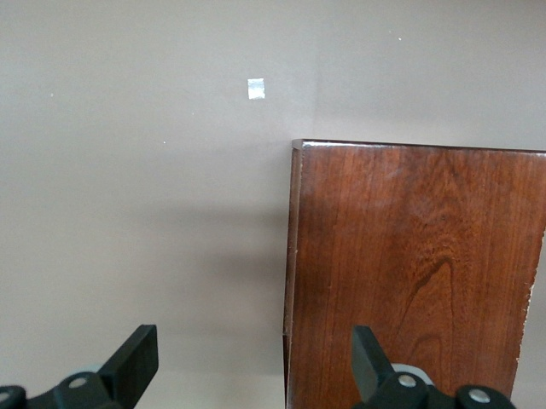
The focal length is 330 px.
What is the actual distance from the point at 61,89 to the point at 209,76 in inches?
9.06

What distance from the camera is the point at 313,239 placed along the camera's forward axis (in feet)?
1.109

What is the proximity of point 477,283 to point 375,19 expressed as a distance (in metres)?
0.396

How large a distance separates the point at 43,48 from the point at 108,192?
0.234 metres

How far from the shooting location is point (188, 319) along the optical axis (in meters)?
0.582

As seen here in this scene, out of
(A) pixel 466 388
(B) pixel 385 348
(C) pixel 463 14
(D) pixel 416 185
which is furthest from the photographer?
(C) pixel 463 14

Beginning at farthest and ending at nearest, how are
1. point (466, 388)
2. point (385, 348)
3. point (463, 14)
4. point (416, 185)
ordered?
point (463, 14) → point (385, 348) → point (416, 185) → point (466, 388)

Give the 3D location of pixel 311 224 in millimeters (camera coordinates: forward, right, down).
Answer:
(335, 37, 16)

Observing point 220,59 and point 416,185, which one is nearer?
point 416,185

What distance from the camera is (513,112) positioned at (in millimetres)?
519

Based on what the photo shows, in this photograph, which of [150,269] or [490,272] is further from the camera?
[150,269]

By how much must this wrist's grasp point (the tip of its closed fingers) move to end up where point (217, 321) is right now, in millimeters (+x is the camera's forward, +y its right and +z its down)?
(419, -92, 138)

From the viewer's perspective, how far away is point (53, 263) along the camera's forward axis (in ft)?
1.839

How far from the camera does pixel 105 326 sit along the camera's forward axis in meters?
0.583

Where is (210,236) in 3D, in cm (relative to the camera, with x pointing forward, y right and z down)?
(55.4, -10.9, 4.7)

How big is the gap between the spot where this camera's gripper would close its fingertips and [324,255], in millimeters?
188

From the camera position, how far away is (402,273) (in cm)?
34.6

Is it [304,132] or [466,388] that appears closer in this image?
[466,388]

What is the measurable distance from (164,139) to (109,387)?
459 mm

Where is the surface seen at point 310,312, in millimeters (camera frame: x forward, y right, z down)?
(353, 38, 111)

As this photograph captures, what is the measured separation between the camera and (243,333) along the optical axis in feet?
1.927

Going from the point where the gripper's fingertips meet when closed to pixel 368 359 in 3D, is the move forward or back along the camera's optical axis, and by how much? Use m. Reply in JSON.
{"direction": "back", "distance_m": 0.045}

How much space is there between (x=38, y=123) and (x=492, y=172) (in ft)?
2.057

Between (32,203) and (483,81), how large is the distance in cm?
74.9

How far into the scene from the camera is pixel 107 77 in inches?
19.86

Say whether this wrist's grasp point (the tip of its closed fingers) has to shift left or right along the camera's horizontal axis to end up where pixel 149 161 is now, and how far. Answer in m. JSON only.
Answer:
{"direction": "left", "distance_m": 0.192}

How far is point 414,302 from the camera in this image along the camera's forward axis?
0.353 meters
